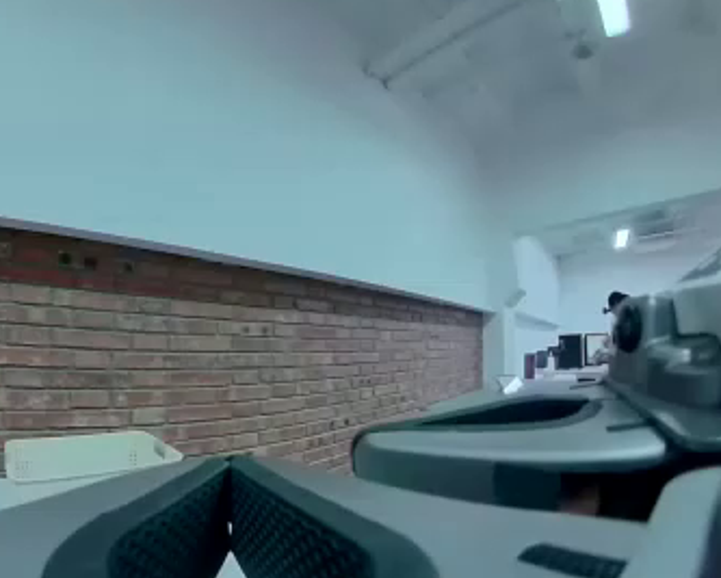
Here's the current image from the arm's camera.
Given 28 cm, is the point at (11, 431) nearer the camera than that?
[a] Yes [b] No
[b]
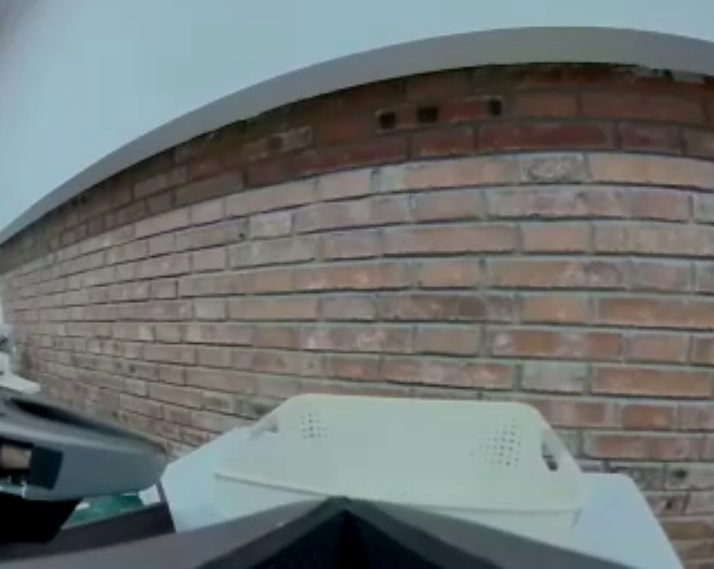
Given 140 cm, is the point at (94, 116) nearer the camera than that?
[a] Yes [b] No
[a]
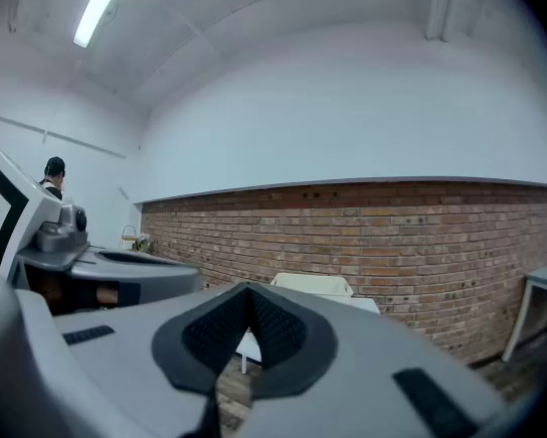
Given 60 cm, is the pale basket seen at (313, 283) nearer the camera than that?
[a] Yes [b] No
[b]
